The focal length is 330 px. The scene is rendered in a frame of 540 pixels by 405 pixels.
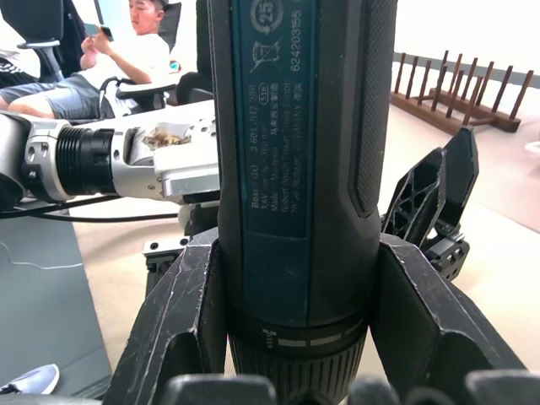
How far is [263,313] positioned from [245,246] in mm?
16

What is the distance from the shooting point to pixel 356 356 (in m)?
0.09

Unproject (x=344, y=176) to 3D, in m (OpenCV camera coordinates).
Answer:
(0.014, -0.004, 0.063)

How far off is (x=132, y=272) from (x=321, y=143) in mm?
265

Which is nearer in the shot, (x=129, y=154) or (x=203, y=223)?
(x=203, y=223)

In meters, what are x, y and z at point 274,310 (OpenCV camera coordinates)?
(0.001, 0.025, 0.073)

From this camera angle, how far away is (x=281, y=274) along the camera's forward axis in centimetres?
7.0

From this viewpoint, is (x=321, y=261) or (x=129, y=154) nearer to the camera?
(x=321, y=261)

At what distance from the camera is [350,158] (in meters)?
0.06

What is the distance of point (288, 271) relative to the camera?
0.227 feet

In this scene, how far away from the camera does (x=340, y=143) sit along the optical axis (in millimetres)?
62

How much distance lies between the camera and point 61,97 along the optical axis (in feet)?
4.40

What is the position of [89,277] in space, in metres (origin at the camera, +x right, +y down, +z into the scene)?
(-0.152, 0.065, 0.275)

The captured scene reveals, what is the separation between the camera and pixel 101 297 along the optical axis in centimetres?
25.8

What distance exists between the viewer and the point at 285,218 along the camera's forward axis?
0.07 m

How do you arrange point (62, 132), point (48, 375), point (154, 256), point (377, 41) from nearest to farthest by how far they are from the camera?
point (377, 41) < point (154, 256) < point (62, 132) < point (48, 375)

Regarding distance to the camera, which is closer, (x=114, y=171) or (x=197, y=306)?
(x=197, y=306)

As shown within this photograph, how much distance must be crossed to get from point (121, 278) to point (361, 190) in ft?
0.86

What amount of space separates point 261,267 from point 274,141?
2.7 centimetres

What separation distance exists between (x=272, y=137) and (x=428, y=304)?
42mm

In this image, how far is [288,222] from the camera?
0.07 meters

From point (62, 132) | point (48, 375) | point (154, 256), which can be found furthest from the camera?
point (48, 375)

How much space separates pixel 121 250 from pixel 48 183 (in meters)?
0.09
